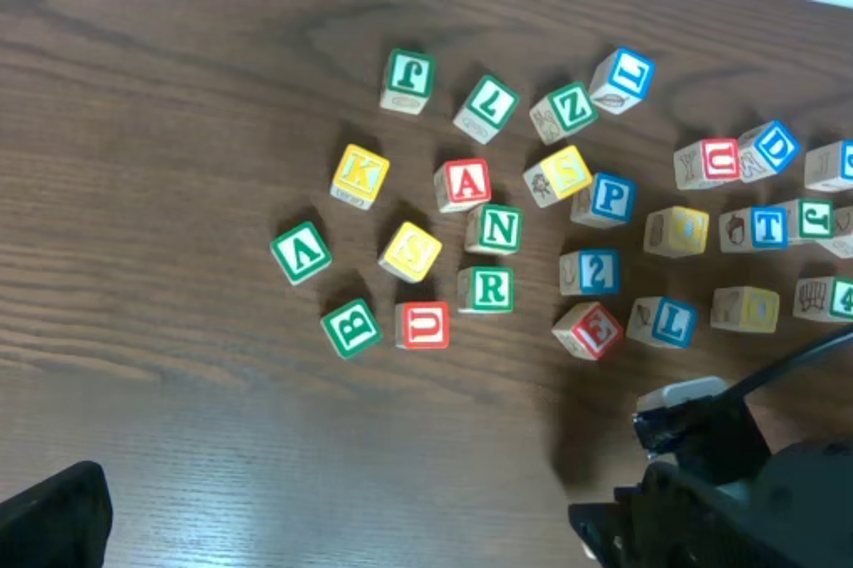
(1) If the cube located at (299, 248) rolls and bumps the wooden block located at (622, 77), does the wooden block located at (622, 77) get pushed right or left as the camera sees it?
Solution: right
(2) From the camera's view, which side of the wooden block located at (622, 77) should you push, right or left, to slide it toward the cube located at (299, 248)?
Solution: right
